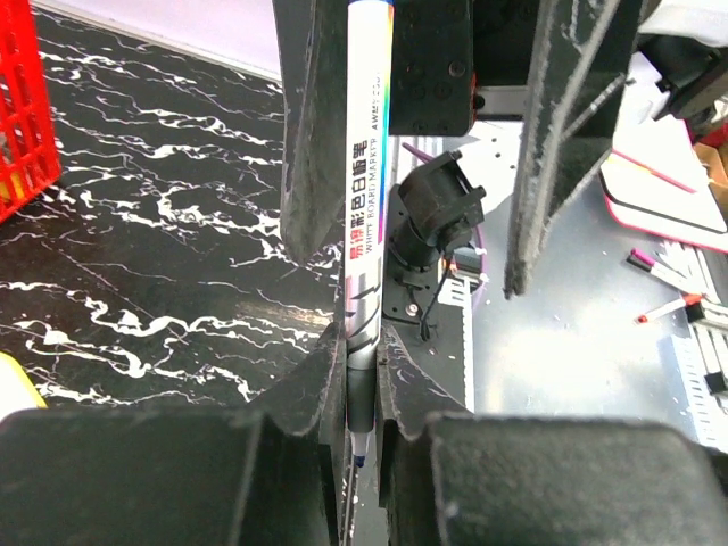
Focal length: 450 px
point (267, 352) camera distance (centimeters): 45.7
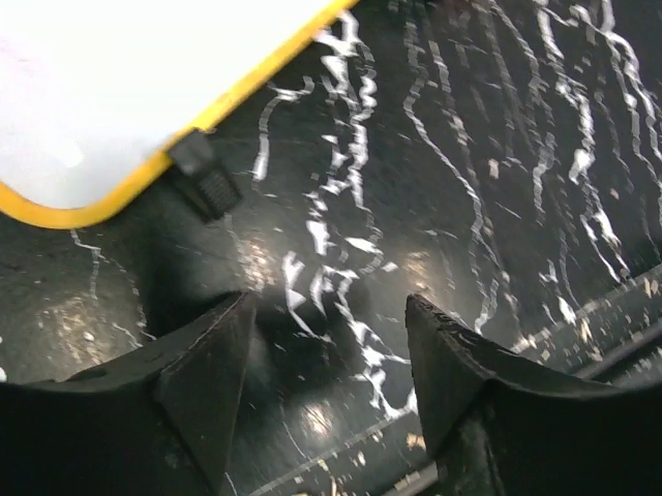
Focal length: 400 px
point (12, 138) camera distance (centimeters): 10.1
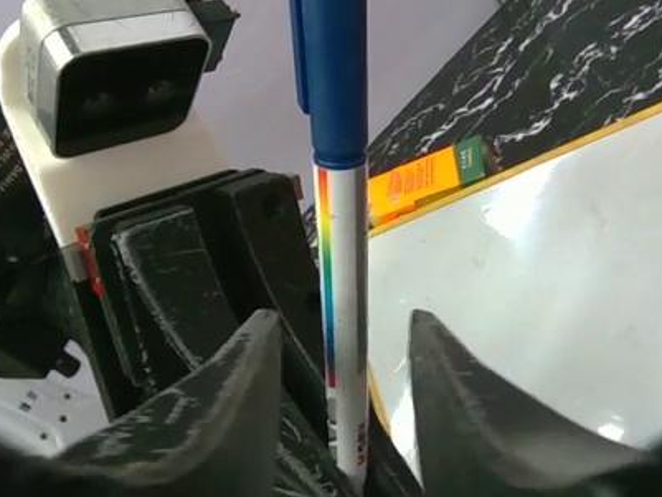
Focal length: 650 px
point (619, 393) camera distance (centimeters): 40.3
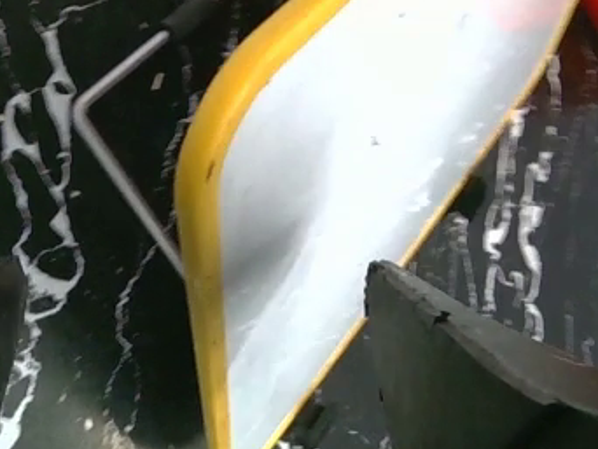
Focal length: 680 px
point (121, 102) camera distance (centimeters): 24.6
